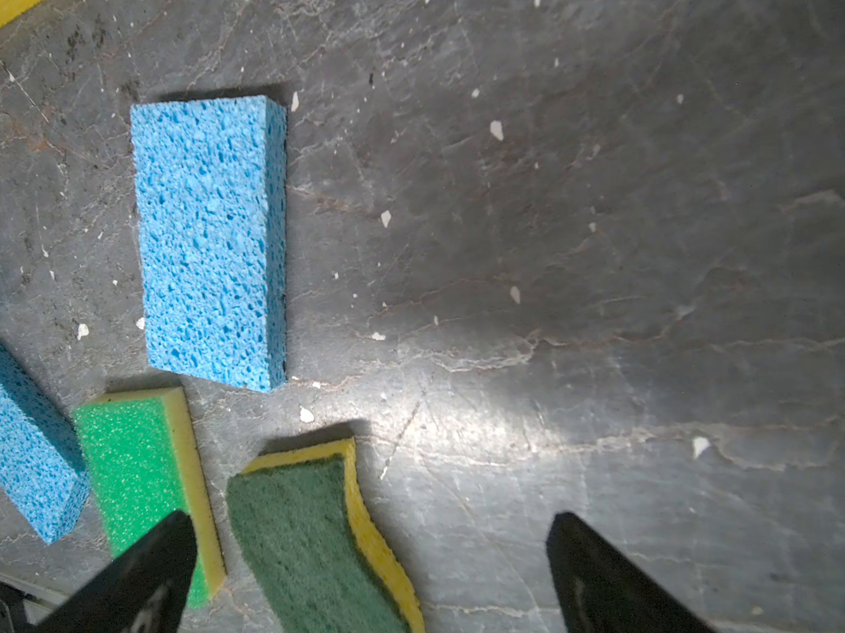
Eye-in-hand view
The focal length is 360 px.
> If a tool must reach the bottom scourer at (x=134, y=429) from the side not facing the light blue sponge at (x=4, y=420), is that left or right, from the camera's view?
right
> As a diptych made by cutting this image in two, which panel omits the bottom scourer, left or right?
right
> Cutting the print down the middle and keeping only the right piece, would you still have most of the light blue sponge?
no
